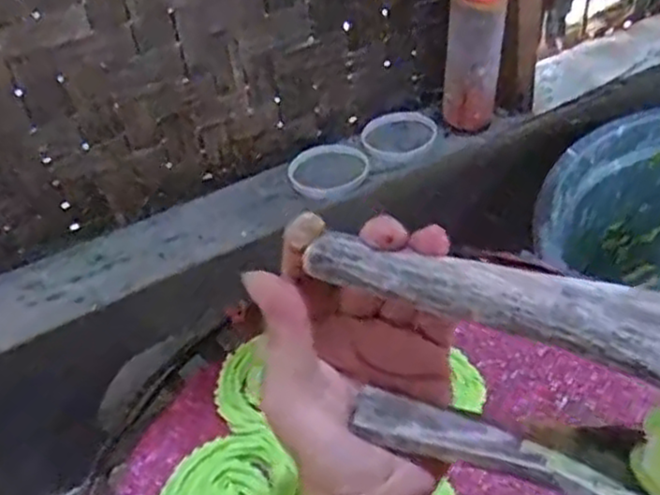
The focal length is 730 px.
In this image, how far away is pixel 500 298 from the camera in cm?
26.8

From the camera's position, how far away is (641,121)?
0.722 meters

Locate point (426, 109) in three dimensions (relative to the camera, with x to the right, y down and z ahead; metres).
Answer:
(0.119, -0.169, 0.891)

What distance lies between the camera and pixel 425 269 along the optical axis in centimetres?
27.8

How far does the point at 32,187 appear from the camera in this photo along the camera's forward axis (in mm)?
737

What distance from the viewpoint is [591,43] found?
100.3cm

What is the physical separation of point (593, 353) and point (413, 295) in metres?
0.069

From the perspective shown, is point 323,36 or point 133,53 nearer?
point 133,53

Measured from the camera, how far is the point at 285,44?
772 mm

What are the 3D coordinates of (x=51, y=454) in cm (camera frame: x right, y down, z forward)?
(-23.1, 17.3, 65.3)

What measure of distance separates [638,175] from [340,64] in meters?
0.350

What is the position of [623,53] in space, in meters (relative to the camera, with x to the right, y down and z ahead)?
(0.406, -0.269, 0.968)

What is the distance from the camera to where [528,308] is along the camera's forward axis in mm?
265

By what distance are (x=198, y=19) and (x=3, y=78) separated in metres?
0.172

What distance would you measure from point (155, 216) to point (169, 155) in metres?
0.068

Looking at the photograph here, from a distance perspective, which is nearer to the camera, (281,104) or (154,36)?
(154,36)

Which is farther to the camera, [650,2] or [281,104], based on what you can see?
[650,2]

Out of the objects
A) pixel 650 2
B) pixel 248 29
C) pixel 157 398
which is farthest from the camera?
pixel 650 2

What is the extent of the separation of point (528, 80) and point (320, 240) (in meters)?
0.637

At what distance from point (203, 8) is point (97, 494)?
17.39 inches

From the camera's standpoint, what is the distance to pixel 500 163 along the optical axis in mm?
856

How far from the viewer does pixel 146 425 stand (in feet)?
1.586

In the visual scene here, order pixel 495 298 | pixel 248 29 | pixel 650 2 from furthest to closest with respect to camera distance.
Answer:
pixel 650 2 → pixel 248 29 → pixel 495 298
